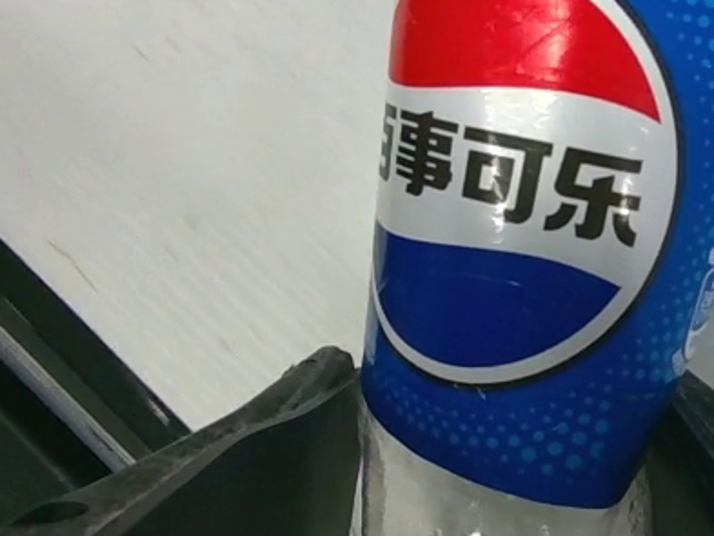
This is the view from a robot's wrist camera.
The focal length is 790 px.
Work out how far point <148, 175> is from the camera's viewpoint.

~191 millimeters

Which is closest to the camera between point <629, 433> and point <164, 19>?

point <629, 433>

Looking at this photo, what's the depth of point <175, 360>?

~199 millimeters

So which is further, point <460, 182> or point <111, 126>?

point <111, 126>

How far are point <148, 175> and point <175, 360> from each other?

~44 millimeters

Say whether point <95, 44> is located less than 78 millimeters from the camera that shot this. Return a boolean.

false

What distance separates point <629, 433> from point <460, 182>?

~41 millimeters

